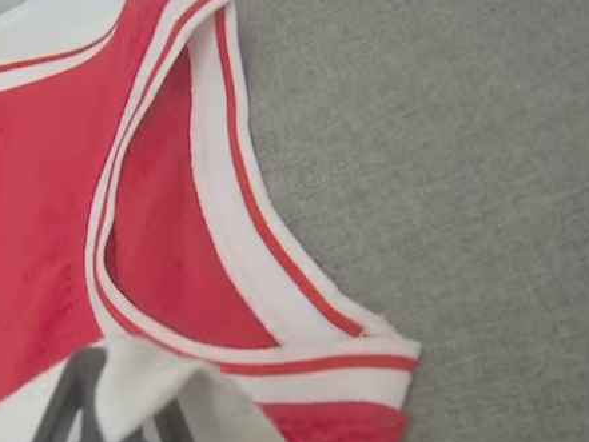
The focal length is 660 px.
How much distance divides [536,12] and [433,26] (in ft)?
0.10

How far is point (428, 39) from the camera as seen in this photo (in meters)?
0.23

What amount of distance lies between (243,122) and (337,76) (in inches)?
1.31

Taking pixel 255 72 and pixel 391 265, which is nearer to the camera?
pixel 391 265

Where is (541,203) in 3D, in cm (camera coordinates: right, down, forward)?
(6.0, -0.3, 18.6)

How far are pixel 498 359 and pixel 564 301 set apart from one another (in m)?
0.02

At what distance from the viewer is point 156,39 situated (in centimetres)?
25.2

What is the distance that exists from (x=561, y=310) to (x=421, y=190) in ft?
0.17

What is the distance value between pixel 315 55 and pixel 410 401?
0.433 feet

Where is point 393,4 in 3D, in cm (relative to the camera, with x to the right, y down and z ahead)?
(3.0, -7.0, 24.9)

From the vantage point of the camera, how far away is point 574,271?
0.17 m

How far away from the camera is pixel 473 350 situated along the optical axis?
0.554 ft

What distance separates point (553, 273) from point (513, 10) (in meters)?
0.09

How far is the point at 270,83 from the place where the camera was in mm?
249

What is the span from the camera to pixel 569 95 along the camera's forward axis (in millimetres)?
202

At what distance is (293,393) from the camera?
0.17 metres

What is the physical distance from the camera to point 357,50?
0.24 meters

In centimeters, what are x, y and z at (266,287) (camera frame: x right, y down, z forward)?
(-0.9, 1.9, 19.4)

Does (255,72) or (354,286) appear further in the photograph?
(255,72)

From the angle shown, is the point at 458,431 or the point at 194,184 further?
the point at 194,184

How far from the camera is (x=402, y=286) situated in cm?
18.5
